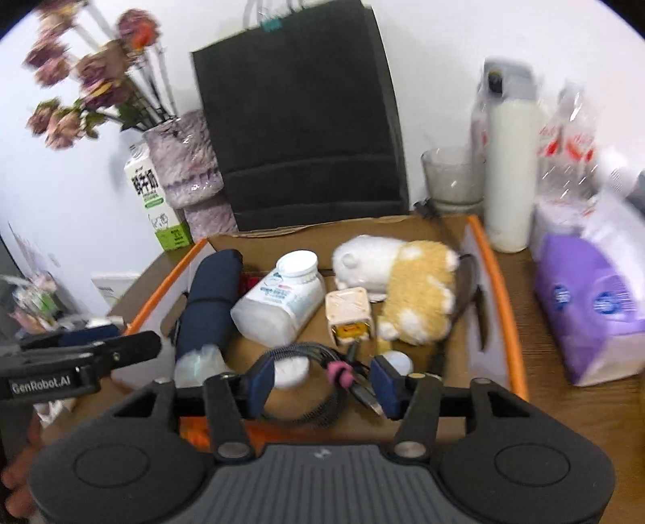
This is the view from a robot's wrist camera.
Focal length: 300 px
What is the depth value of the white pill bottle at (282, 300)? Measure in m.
0.279
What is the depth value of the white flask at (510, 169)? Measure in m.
0.262
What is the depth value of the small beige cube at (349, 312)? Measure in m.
0.264
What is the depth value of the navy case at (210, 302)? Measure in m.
0.287
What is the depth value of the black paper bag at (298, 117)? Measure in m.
0.319
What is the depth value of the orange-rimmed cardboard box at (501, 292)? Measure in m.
0.188
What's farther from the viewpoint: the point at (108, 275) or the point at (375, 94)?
point at (108, 275)
